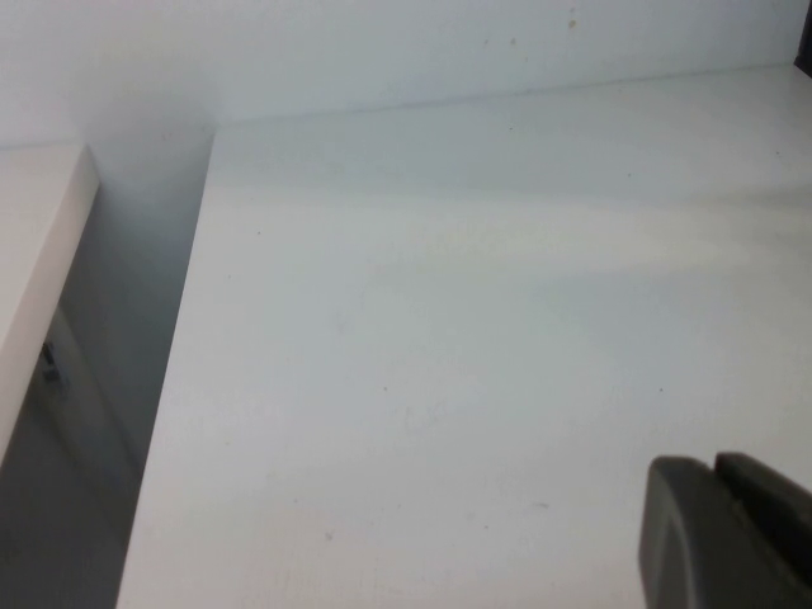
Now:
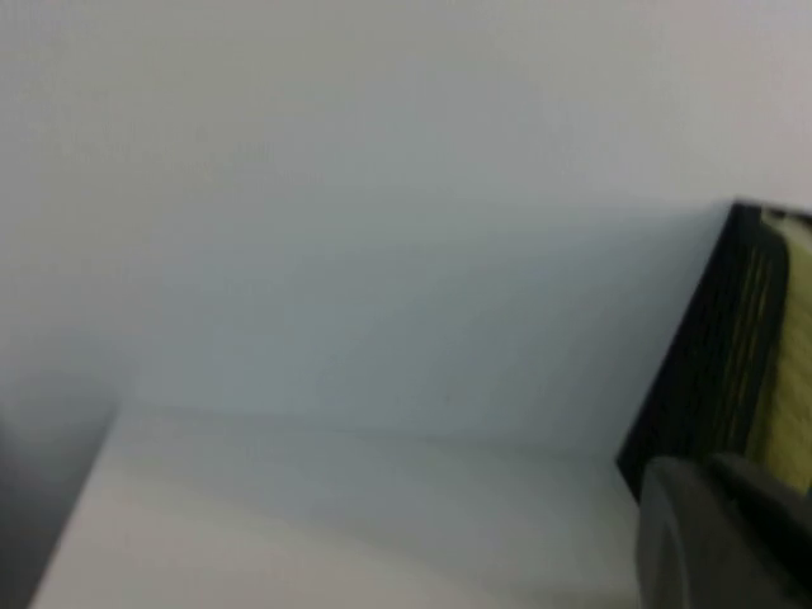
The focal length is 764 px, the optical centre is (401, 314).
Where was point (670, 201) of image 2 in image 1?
out of view
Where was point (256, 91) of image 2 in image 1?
out of view
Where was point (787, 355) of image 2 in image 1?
out of view
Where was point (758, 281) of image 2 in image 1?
out of view
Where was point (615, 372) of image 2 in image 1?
out of view
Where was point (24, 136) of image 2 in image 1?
out of view
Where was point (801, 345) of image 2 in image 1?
out of view
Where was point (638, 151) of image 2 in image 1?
out of view
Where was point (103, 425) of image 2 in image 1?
[206, 155]
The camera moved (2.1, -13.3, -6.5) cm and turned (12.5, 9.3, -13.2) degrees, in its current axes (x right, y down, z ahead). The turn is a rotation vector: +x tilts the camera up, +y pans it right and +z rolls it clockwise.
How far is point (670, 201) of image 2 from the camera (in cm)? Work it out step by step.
Match in image 1: out of view, so can't triangulate
Depth ~ 60.2 cm
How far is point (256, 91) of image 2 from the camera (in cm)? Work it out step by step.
Match in image 1: out of view, so can't triangulate
Depth ~ 53.5 cm
